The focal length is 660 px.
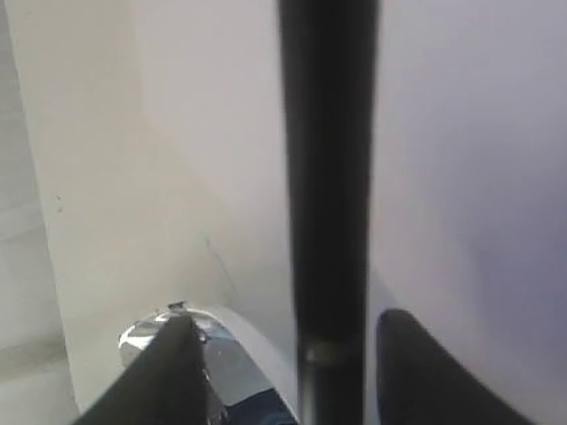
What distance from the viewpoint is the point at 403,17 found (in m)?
0.12

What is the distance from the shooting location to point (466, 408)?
84 mm

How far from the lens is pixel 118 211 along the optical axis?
382 mm

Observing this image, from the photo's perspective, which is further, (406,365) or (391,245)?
(391,245)

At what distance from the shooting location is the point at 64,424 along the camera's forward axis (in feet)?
5.52

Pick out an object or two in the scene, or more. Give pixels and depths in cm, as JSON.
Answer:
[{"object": "white paper", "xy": [516, 99], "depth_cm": 10.5}]

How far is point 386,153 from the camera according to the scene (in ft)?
0.46

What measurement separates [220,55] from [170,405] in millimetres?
125

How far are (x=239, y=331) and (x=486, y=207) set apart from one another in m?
0.09

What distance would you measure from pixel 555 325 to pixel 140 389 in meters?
0.07

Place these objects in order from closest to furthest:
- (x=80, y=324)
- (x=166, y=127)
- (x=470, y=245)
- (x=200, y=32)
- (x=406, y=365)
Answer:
(x=406, y=365)
(x=470, y=245)
(x=200, y=32)
(x=166, y=127)
(x=80, y=324)

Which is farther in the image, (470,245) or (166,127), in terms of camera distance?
(166,127)

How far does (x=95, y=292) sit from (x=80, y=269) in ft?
0.15

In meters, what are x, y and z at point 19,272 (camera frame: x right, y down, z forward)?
(-0.401, 0.091, 1.002)

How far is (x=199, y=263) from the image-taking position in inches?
10.89

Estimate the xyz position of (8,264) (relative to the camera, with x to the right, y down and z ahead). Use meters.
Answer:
(-0.405, 0.076, 0.972)

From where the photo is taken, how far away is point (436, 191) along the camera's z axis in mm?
128

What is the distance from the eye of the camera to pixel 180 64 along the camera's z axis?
0.23m
